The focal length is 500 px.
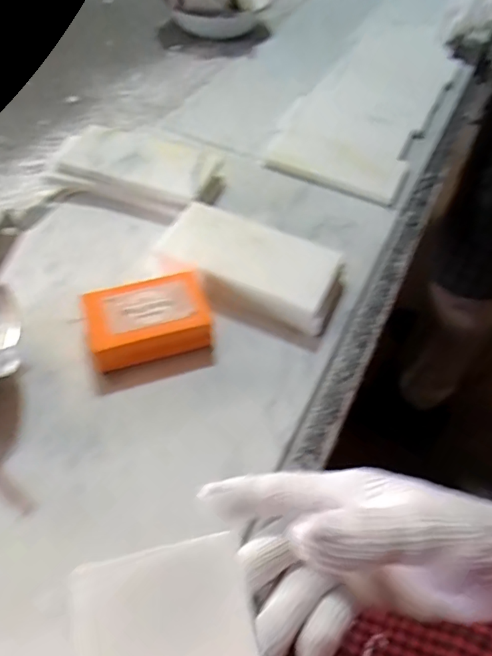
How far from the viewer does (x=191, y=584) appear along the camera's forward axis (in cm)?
23.1

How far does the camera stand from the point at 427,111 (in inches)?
26.57

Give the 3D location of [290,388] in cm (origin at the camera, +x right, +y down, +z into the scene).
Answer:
(3.4, 4.7, 38.4)

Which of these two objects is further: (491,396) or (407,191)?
(491,396)

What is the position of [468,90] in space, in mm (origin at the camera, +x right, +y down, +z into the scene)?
(344, -366, 772)

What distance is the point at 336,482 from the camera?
0.27m

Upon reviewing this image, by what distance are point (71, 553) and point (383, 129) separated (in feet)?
1.90

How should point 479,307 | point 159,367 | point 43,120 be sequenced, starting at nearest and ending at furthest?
1. point 159,367
2. point 43,120
3. point 479,307

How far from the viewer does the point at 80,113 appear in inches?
25.17

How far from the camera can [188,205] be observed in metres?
0.49

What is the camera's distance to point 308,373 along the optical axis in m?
0.39

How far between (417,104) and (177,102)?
33.2cm

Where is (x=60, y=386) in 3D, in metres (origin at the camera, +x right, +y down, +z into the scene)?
(-0.137, 0.044, 0.371)

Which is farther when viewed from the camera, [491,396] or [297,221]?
[491,396]

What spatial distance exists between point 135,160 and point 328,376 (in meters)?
0.29

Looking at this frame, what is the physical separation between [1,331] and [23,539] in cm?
13.8

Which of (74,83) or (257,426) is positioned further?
(74,83)

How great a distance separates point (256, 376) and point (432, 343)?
31.50 inches

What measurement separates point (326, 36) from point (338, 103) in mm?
283

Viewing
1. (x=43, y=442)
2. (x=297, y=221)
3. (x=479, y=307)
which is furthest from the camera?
(x=479, y=307)

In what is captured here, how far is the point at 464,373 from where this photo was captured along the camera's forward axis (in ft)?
3.63

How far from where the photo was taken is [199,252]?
0.43 m

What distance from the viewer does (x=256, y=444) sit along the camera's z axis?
0.35 metres
